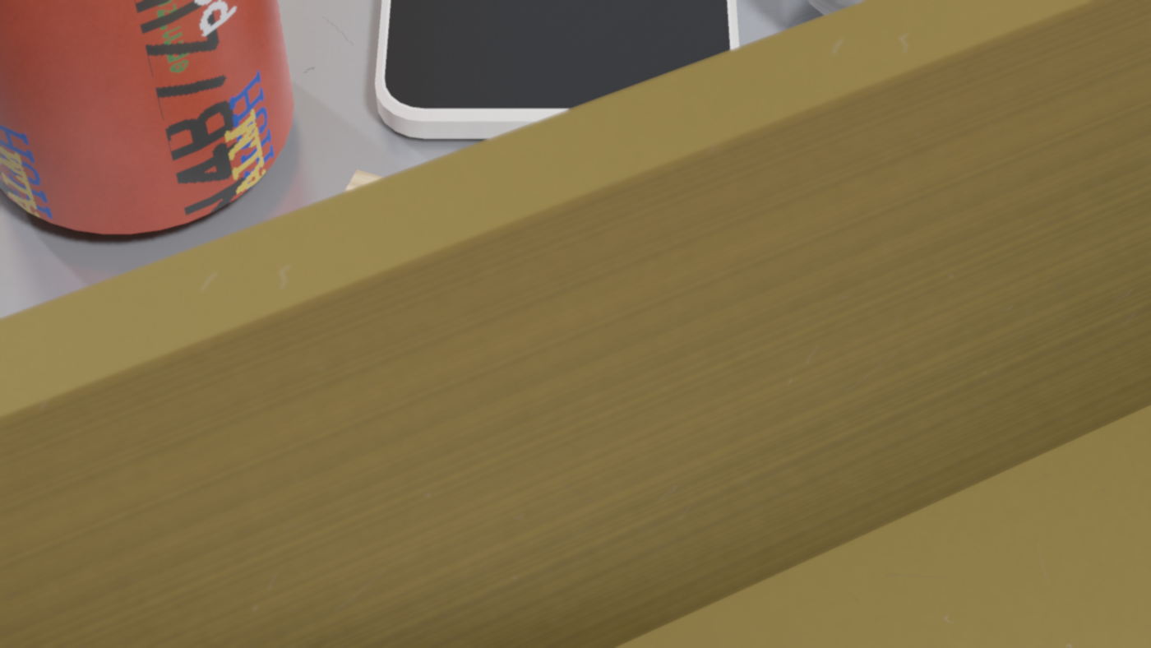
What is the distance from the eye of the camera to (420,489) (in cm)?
26.5

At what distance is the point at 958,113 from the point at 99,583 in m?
0.124

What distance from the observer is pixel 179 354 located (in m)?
0.221

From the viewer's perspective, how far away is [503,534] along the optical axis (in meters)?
0.284

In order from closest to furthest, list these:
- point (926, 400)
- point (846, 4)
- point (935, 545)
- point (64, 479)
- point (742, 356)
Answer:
point (64, 479), point (742, 356), point (926, 400), point (935, 545), point (846, 4)

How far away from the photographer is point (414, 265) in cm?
22.9

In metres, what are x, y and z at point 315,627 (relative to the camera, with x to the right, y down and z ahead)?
(-0.036, 0.042, 0.279)

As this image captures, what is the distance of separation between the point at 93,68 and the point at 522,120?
0.293ft

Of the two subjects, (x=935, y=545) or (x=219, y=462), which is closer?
(x=219, y=462)

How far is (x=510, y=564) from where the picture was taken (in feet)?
0.957

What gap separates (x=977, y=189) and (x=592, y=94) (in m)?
0.136

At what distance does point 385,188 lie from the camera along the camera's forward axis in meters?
0.235

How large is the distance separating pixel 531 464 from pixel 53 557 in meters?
0.067

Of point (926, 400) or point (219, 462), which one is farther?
point (926, 400)

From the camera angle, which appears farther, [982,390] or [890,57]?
[982,390]

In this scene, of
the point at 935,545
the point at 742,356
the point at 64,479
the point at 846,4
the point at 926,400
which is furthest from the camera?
the point at 846,4

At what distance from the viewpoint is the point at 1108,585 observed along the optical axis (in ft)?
1.103

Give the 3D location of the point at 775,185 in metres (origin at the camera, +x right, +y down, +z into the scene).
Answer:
(0.025, -0.017, 0.251)

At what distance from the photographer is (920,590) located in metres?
0.336

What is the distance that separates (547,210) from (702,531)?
0.095 meters

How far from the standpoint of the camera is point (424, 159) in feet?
1.307

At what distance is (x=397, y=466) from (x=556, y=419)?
0.023 meters

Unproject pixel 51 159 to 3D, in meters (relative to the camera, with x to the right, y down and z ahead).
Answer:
(-0.095, -0.030, 0.364)
